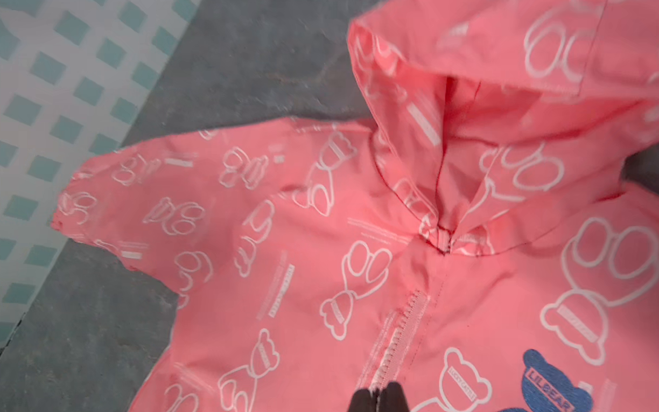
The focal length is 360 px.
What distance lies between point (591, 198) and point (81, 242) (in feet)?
1.723

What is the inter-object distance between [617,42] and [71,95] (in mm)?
647

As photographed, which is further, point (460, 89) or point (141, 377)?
point (141, 377)

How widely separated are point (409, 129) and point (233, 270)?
0.186m

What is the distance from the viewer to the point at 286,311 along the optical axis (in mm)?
285

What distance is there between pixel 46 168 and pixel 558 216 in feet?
2.166

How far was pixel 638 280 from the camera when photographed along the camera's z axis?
0.516 ft

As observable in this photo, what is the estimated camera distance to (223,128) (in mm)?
392

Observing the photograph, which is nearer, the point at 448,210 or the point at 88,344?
the point at 448,210

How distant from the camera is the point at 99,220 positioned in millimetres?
437

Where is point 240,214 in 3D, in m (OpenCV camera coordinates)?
(-0.077, 0.007, 0.335)

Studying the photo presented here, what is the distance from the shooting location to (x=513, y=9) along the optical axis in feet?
0.657

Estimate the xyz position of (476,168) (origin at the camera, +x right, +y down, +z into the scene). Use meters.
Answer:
(0.094, -0.022, 0.222)

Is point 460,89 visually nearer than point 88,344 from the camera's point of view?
Yes

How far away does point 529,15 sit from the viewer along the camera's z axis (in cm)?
19.3

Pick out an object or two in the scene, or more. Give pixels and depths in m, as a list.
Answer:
- zipper (400, 329): 0.227 m

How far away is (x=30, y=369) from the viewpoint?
1.580 feet

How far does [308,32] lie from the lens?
39.6 centimetres
